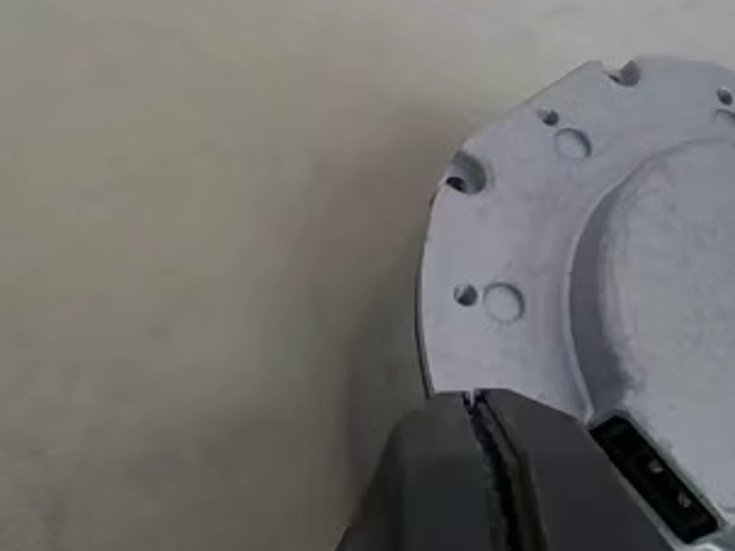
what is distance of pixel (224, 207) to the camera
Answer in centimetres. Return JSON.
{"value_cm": 15.9}

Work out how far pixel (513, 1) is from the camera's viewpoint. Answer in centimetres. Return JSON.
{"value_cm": 22.0}

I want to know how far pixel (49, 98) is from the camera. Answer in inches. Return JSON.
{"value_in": 6.2}

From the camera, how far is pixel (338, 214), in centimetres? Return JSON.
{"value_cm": 16.7}

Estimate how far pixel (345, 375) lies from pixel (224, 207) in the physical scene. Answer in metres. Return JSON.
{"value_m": 0.035}

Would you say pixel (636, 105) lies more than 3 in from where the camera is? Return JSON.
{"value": true}

